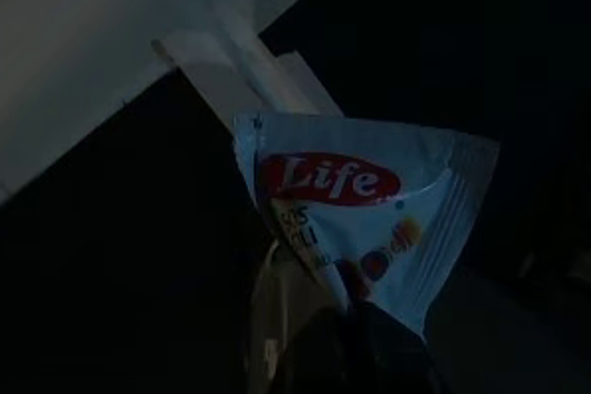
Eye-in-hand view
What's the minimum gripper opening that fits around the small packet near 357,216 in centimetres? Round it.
4
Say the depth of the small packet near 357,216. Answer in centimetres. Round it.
12
